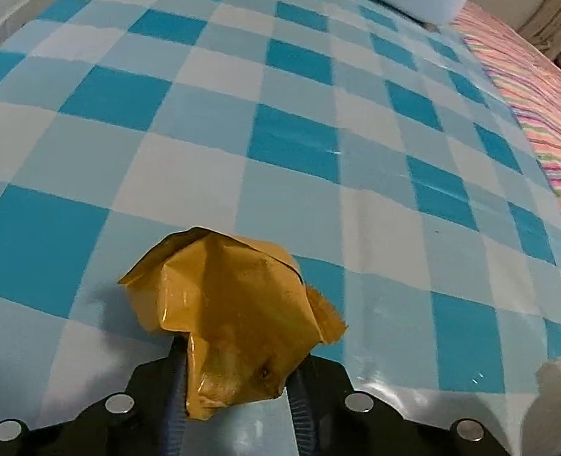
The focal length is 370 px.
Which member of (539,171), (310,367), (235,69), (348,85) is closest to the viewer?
(310,367)

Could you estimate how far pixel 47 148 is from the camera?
0.159 meters

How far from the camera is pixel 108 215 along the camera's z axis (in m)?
0.151

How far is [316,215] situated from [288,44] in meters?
0.187

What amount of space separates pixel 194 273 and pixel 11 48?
23.9 centimetres

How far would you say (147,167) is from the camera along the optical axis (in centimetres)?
17.3

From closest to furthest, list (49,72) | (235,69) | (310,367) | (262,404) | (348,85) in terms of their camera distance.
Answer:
1. (310,367)
2. (262,404)
3. (49,72)
4. (235,69)
5. (348,85)

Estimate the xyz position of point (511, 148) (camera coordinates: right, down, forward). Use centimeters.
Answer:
(25.6, -8.9, 34.8)

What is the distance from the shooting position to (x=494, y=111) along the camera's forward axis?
0.392 metres

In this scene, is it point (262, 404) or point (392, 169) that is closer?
point (262, 404)

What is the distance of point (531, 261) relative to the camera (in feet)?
0.792

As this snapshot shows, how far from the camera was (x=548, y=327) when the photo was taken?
0.686 ft

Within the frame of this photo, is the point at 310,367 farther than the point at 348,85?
No

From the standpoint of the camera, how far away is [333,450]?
68 millimetres

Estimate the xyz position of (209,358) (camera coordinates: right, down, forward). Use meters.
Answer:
(-0.020, 0.037, 0.100)

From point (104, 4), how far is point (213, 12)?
3.93 inches

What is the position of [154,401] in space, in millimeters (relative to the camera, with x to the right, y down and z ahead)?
(-29, 41, 77)

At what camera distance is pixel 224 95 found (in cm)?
22.4

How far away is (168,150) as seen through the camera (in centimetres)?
18.3

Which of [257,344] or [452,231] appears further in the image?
[452,231]

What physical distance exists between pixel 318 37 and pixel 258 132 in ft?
0.591

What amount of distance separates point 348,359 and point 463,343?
0.074 meters

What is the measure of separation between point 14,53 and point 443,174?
1.059ft
